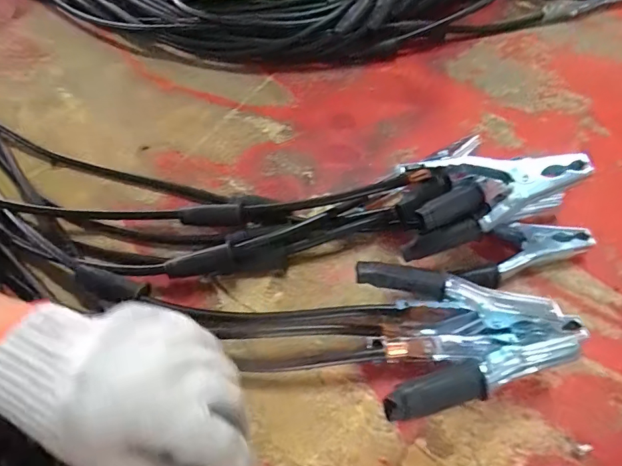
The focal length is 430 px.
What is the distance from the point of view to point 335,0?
1.747ft

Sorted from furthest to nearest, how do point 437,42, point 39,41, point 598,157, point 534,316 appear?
point 39,41, point 437,42, point 598,157, point 534,316

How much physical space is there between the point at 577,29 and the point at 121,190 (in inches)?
22.98

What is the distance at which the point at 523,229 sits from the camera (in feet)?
1.19

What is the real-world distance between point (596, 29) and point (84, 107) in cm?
65.4

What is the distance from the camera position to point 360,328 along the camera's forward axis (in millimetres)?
336

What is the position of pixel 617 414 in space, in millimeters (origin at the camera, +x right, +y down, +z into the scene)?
(217, 128, 303)

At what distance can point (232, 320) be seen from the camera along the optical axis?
0.35 m

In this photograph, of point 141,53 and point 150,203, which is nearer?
point 150,203

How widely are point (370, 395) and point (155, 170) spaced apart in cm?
31.2

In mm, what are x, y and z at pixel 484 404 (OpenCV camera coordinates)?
(126, 125, 312)

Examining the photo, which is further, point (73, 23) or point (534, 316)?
point (73, 23)

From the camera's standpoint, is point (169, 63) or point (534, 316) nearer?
point (534, 316)

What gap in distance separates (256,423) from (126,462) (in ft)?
0.37

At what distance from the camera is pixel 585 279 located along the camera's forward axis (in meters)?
0.36

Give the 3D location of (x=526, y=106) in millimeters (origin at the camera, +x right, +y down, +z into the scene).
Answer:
(241, -141, 468)

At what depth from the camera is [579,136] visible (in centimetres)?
43.9

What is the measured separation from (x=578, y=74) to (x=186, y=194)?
46.7cm

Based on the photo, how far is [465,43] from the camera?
0.53m

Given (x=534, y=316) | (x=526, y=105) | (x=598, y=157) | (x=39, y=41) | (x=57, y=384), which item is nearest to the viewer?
(x=57, y=384)

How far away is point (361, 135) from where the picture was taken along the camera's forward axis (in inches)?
18.19

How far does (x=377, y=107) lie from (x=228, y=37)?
212mm

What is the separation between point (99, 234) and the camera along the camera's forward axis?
1.349 ft
